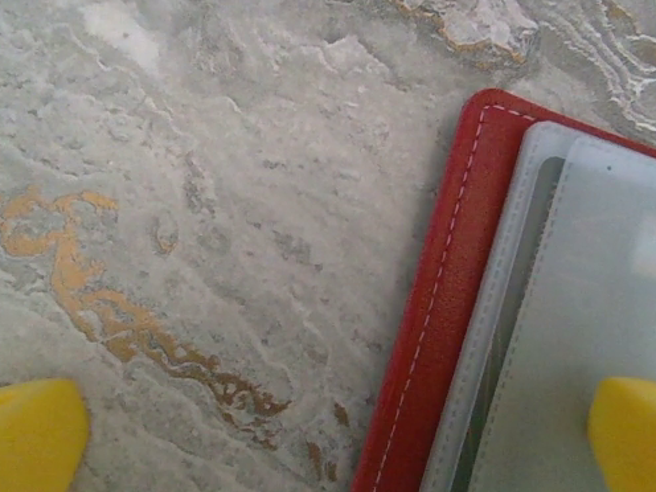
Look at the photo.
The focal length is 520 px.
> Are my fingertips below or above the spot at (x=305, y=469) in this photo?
above
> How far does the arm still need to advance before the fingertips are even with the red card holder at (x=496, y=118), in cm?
2.8cm
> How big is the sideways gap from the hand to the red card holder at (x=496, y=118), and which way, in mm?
right by 31mm
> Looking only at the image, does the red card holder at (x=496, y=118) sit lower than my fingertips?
no
